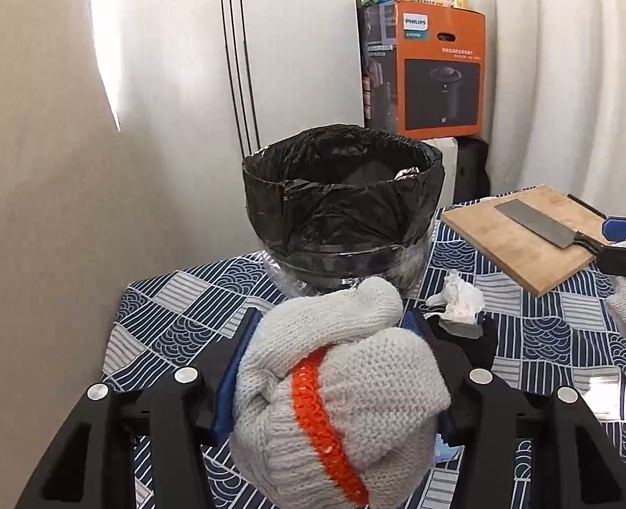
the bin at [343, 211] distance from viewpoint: 28 centimeters.
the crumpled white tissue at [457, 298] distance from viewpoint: 36 centimeters.
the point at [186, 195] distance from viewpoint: 120 centimeters.
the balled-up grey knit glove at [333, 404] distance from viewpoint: 7 centimeters.
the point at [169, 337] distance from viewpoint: 39 centimeters.
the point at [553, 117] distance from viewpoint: 76 centimeters.
